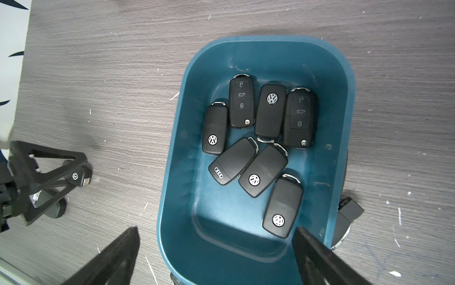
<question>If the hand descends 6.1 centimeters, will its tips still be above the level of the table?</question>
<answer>Yes</answer>
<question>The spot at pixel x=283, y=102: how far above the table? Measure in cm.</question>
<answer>Approximately 2.3 centimeters</answer>
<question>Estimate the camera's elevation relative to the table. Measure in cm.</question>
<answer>Approximately 22.4 centimeters</answer>
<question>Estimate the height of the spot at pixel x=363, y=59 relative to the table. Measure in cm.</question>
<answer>Approximately 0.0 centimeters</answer>
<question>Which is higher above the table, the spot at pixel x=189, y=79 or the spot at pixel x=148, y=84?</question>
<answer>The spot at pixel x=189, y=79</answer>
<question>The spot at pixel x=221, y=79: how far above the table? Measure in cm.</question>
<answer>Approximately 2.0 centimeters</answer>
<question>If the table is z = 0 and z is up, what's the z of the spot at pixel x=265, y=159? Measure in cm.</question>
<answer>Approximately 2.0 centimeters</answer>
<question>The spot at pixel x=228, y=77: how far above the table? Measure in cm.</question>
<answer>Approximately 1.9 centimeters</answer>
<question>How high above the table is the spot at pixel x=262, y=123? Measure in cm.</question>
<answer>Approximately 2.2 centimeters</answer>
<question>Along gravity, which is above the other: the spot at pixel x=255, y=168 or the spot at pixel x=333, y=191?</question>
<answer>The spot at pixel x=333, y=191</answer>
